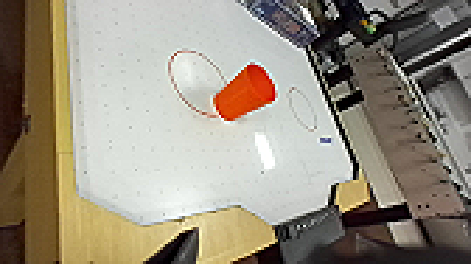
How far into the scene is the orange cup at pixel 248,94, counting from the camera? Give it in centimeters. Roughly 38.8 cm.
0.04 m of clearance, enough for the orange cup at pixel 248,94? no
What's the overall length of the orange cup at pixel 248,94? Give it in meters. About 0.107 m, I think.
